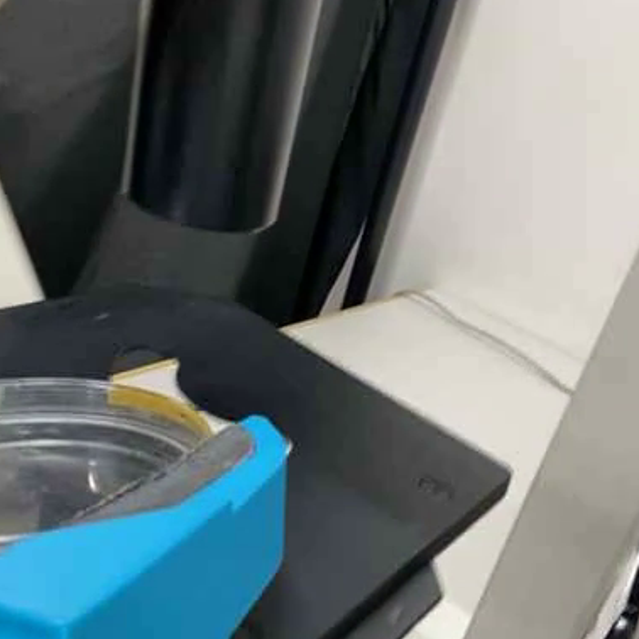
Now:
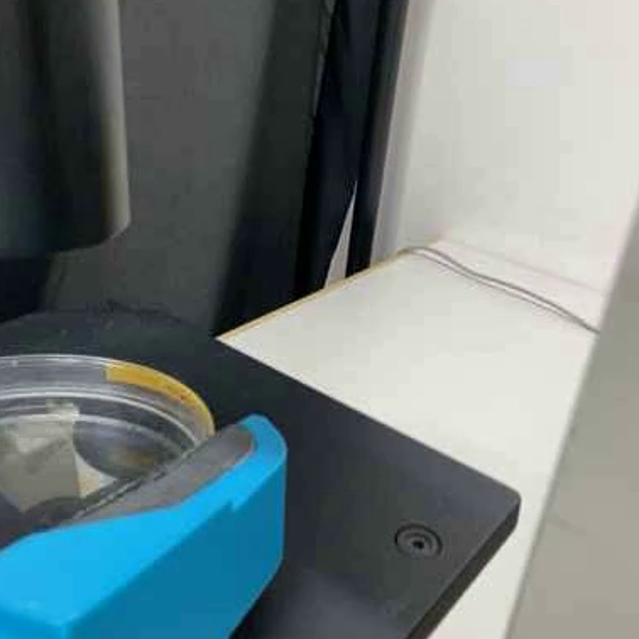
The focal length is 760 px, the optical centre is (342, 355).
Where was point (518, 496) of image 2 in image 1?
[508, 472]
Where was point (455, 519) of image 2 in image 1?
[459, 478]
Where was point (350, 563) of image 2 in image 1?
[381, 494]
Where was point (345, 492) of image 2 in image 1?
[377, 447]
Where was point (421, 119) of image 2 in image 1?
[432, 179]
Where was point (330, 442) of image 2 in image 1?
[365, 411]
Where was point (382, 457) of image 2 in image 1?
[405, 428]
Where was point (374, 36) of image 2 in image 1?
[399, 100]
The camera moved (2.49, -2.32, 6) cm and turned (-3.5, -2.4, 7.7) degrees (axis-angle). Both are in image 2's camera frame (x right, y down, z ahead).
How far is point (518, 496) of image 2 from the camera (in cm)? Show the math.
In image 1: (508, 472)
Lens distortion: small
With the camera's turn undone = (508, 472) rotated by (3.5, 2.4, -7.7) degrees = (552, 401)
Parallax in y = 401 - 496 = -95 px
Pixels from centre = 401 - 355 = 46 px
Depth = (focal length * move down - pixels from centre * move ahead) / parallax = (760 * (-2.32) - 46 * 6) / (-95) = (-1763.2 - 276) / (-95) = -2039.2 / (-95) = 21.5 cm
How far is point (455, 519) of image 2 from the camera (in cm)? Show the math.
In image 1: (459, 478)
Lens distortion: small
With the camera's turn undone = (459, 478) rotated by (3.5, 2.4, -7.7) degrees = (503, 413)
Parallax in y = 413 - 519 = -106 px
Pixels from centre = 413 - 355 = 58 px
Depth = (focal length * move down - pixels from centre * move ahead) / parallax = (760 * (-2.32) - 58 * 6) / (-106) = (-1763.2 - 348) / (-106) = -2111.2 / (-106) = 19.9 cm
